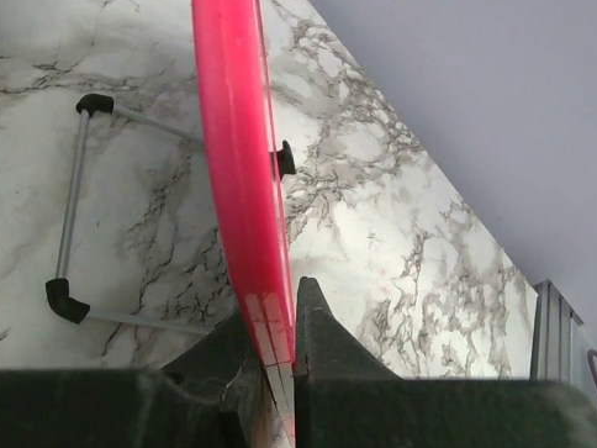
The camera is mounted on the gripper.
Report the depth value at the spot at (582, 20). Use cm. Answer in JSON. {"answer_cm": 55.1}
what is distance of the spot at (12, 77) to the camera
Use cm. Answer in JSON. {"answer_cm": 29.7}
Which is further into the scene, the spot at (352, 179) or the spot at (574, 241)? Answer in JSON. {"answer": "spot at (574, 241)"}
